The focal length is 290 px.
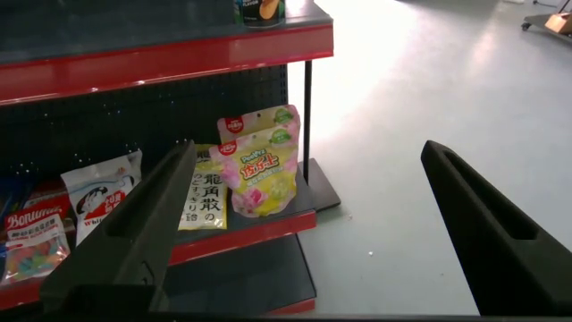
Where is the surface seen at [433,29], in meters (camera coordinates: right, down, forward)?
(1.340, -1.220, 2.682)

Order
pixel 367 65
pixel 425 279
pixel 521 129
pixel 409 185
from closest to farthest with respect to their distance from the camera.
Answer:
pixel 425 279 < pixel 409 185 < pixel 521 129 < pixel 367 65

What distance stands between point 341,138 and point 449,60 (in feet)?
4.347

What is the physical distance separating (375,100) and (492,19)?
76.84 inches

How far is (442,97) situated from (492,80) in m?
0.498

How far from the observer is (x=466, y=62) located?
233.5 cm

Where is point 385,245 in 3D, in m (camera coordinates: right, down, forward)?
(0.441, 0.368, 1.313)

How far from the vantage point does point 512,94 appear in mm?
2104

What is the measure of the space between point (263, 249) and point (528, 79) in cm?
244.4

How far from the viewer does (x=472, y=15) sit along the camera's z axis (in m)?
2.899

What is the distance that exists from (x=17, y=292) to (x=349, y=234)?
3.647 feet

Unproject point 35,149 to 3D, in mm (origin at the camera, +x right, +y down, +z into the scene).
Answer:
(-611, -33, 711)

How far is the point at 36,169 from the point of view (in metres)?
0.746

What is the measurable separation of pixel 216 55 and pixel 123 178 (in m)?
0.484

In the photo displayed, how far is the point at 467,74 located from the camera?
2228 millimetres

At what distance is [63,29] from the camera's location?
372 mm

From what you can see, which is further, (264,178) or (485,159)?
(485,159)

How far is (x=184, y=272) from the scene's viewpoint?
99.8 cm

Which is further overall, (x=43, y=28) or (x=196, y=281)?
(x=196, y=281)

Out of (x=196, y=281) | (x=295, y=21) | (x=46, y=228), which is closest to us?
(x=295, y=21)

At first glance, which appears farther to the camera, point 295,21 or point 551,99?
point 551,99

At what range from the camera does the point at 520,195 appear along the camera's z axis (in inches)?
60.68

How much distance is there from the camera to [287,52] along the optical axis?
0.368 metres
